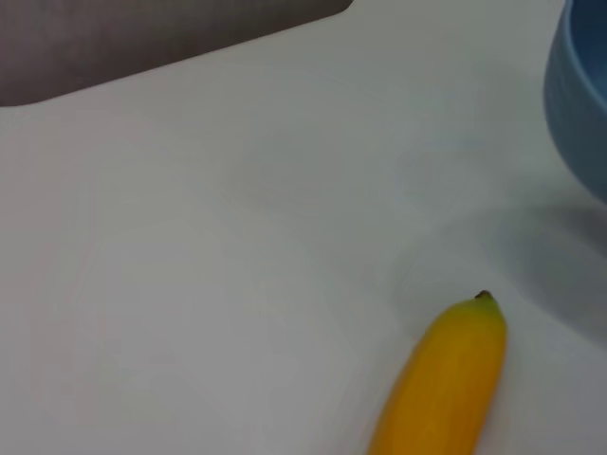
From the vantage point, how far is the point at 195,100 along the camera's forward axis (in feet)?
1.197

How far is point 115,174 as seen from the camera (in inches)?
12.62

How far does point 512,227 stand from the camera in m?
0.319

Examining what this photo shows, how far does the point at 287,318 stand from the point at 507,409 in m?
0.106

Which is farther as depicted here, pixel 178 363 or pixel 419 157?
pixel 419 157

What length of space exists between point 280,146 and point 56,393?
179 mm

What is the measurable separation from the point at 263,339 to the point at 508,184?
0.568ft

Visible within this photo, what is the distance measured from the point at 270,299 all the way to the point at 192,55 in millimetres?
236

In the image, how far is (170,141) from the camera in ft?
1.115

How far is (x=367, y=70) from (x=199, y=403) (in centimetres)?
25.1

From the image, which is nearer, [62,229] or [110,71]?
[62,229]

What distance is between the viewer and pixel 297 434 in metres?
0.244

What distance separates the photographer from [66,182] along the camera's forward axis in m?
0.315

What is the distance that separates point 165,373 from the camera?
0.256 metres

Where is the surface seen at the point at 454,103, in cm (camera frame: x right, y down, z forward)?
(10.2, -8.2, 37.8)

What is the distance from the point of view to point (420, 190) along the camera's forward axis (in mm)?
331

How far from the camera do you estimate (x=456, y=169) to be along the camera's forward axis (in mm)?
343

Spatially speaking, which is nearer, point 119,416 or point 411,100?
point 119,416

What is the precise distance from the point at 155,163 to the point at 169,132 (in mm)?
27

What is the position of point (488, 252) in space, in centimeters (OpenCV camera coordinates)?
(10.2, 1.2, 30.9)

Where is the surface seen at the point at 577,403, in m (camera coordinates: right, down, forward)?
(0.125, 0.077, 0.260)
